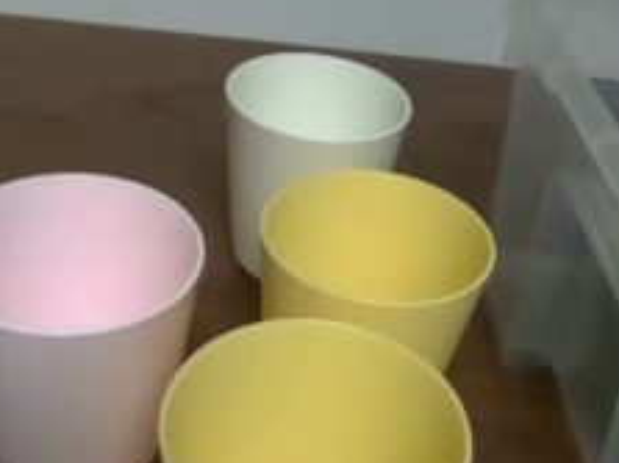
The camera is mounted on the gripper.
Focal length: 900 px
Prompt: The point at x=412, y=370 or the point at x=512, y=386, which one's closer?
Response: point at x=412, y=370

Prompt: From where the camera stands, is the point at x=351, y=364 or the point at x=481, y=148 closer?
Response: point at x=351, y=364

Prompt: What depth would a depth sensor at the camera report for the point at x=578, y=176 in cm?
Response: 26.0

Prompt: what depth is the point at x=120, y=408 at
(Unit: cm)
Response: 26.2

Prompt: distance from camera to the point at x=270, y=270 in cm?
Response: 27.8

